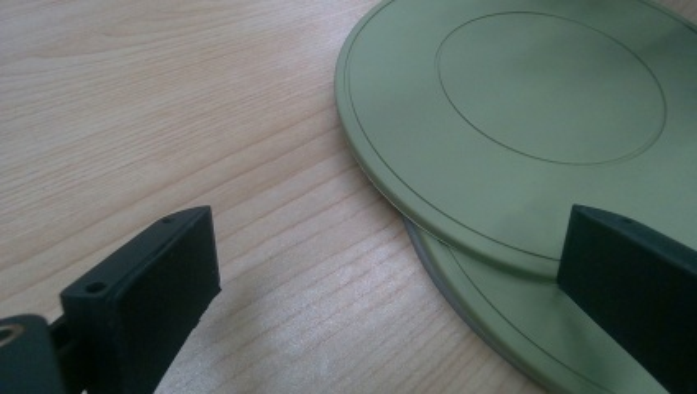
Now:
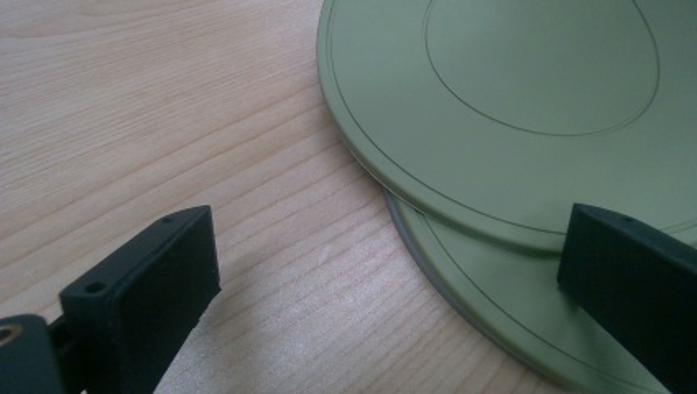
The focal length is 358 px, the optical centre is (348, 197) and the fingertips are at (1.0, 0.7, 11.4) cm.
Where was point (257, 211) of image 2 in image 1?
[279, 232]
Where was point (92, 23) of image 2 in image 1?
[115, 44]
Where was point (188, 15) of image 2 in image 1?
[206, 36]
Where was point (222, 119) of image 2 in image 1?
[242, 140]
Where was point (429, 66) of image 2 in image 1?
[441, 91]
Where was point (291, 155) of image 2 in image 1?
[311, 176]
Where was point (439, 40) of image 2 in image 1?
[455, 65]
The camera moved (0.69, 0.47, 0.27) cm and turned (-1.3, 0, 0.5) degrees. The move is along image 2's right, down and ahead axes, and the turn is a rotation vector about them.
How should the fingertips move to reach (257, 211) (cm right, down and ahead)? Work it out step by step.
Match in image 1: (279, 232)
Lens distortion: small
Corrected for the turn = (279, 232) rotated by (1.3, 0, -0.5) degrees = (279, 224)
Shift in x = 279 − 257 = 22 px
Pixels from centre = 279 − 348 = -69 px
Depth = (focal length × move right − pixels from centre × move ahead) / shift = (358 × 0.69 − (-69) × 0.27) / 22 = (247.02 − (-18.63)) / 22 = 265.65 / 22 = 12.1 cm
Right of the camera = (x − centre x) × depth / focal length = (257 − 348) × 12.1 / 358 = -3.1 cm
Down from the camera = (y − centre y) × depth / focal length = (211 − 197) × 12.1 / 358 = 0.5 cm
From the fingertips = (right, down, depth) − fingertips = (-3.1, 0.5, 12.1) − (1.0, 0.7, 11.4) = (-4.1, -0.2, 0.7) cm
Is that point where the fingertips would close? maybe
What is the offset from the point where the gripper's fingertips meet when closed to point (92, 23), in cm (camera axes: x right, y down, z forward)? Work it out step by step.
Match in image 1: (115, 44)
Lens distortion: small
Corrected for the turn = (115, 44) rotated by (1.3, 0, -0.5) degrees = (111, 36)
Shift in x = 111 − 92 = 19 px
Pixels from centre = 111 − 348 = -237 px
Depth = (focal length × move right − pixels from centre × move ahead) / shift = (358 × 0.69 − (-237) × 0.27) / 19 = (247.02 − (-63.99)) / 19 = 311.01 / 19 = 16.4 cm
Right of the camera ≈ -11.9 cm
Down from the camera ≈ -8.1 cm
From the fingertips = (right, down, depth) − fingertips = (-11.9, -8.1, 16.4) − (1.0, 0.7, 11.4) = (-12.9, -8.8, 5.0) cm
Is that point where the fingertips would close? no
